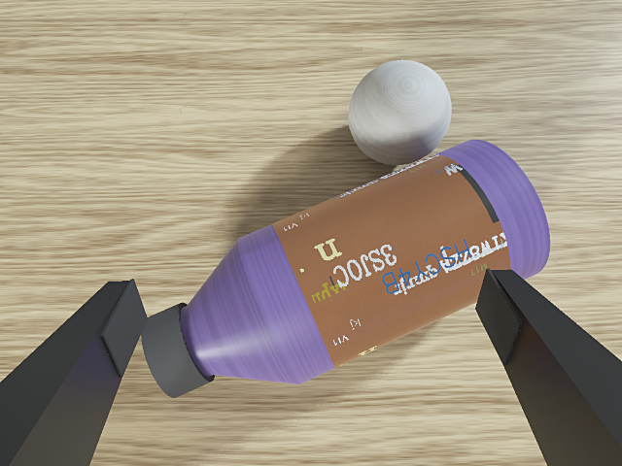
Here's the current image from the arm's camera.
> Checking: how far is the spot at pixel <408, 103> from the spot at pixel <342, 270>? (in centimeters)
7.2 centimeters
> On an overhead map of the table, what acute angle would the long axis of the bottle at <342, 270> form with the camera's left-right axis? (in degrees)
24°
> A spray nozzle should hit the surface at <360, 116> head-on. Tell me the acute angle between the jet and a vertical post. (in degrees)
63°
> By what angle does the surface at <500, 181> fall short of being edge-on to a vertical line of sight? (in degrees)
80°
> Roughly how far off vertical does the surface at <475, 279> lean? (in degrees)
44°
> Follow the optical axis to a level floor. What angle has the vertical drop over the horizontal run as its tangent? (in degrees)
76°
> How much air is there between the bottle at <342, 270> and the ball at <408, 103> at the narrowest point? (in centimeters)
0.5 centimeters
